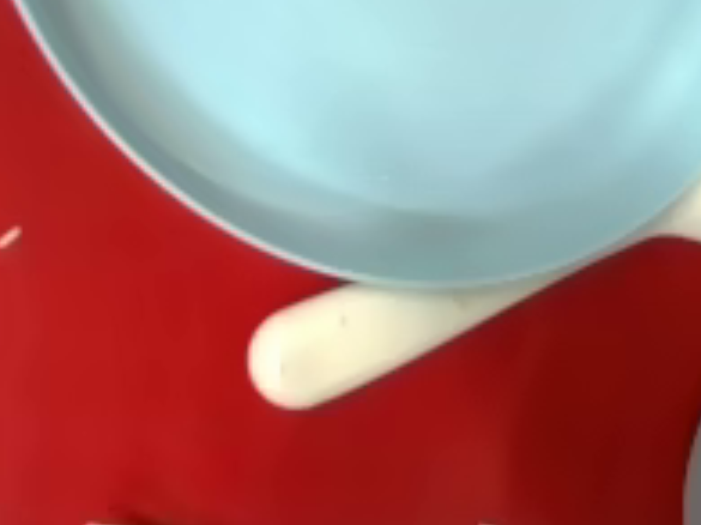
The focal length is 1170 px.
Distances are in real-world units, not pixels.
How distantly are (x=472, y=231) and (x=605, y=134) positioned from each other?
41mm

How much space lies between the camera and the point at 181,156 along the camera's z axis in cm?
23.3

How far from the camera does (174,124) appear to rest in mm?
235

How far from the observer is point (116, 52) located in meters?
0.230

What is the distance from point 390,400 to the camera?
0.854ft

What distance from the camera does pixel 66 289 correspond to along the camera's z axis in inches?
9.31

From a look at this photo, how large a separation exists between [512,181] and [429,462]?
6.6 centimetres

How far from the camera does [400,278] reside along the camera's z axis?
0.240 metres

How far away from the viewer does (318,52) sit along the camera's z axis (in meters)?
0.248

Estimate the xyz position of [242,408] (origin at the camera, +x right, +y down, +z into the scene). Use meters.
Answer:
(-0.022, 0.031, 0.250)

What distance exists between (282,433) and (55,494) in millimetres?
48

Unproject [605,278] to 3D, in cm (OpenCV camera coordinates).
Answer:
(6.2, 0.4, 27.6)

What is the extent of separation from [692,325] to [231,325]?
0.116 m

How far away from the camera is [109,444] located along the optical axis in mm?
241

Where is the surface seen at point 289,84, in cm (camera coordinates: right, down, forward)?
(-1.2, -3.6, 24.6)

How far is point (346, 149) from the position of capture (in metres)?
0.252
